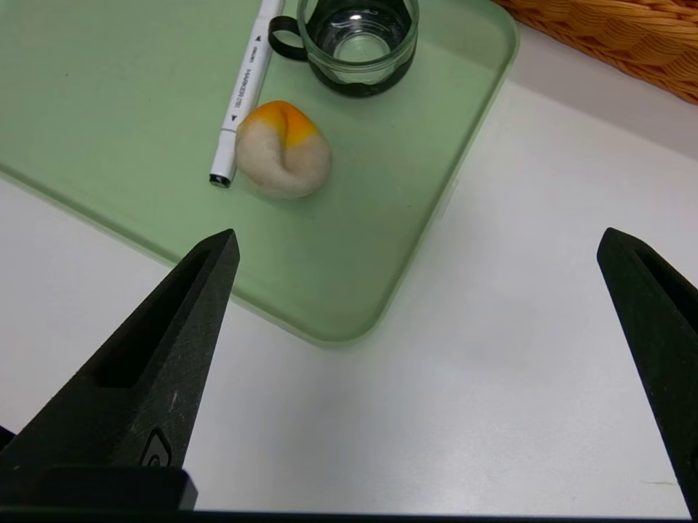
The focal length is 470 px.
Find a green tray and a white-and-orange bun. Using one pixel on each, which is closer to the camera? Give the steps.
Green tray: at (70, 89), depth ≈ 34.4 cm
White-and-orange bun: at (283, 149), depth ≈ 29.2 cm
Compare the depths: 29.2 < 34.4
Closer to the camera: white-and-orange bun
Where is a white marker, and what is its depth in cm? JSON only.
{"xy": [247, 86], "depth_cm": 32.8}
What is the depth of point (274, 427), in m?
0.299
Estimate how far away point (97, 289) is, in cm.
31.8
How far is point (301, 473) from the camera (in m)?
0.293
